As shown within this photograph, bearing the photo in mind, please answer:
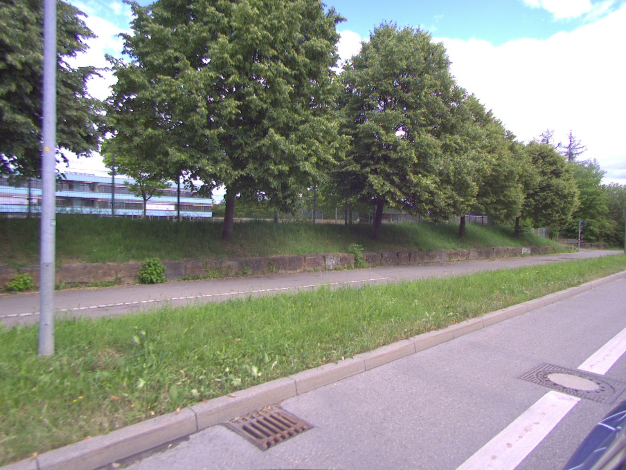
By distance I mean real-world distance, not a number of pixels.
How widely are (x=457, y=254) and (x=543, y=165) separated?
1276 cm

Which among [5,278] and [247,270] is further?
[247,270]

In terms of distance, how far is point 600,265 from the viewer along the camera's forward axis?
13966mm

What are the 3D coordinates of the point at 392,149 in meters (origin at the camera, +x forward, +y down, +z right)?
(17.02, -3.58, 3.44)

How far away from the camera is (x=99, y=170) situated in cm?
1365

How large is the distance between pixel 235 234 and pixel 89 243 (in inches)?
204

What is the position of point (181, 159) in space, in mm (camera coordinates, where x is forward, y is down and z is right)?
(11183, -2121, -3858)

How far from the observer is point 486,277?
1030 centimetres

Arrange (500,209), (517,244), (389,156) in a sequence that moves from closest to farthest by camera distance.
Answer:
(389,156) → (500,209) → (517,244)

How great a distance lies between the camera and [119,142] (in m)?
11.3

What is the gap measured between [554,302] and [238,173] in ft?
27.3

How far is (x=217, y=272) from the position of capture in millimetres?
12850

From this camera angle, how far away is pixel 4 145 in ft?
25.6

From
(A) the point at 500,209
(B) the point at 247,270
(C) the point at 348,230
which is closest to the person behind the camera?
(B) the point at 247,270

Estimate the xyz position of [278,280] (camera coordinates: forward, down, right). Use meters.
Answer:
(12.10, 1.36, -1.07)

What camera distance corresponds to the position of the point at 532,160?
25.3 meters

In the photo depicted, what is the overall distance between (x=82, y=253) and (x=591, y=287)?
14.2 metres

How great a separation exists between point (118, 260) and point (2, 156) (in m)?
3.84

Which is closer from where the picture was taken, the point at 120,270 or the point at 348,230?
the point at 120,270

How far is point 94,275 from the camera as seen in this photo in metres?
10.4

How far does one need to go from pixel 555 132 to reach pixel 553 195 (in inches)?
1228

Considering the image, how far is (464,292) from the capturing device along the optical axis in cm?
834

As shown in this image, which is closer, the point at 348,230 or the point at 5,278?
the point at 5,278
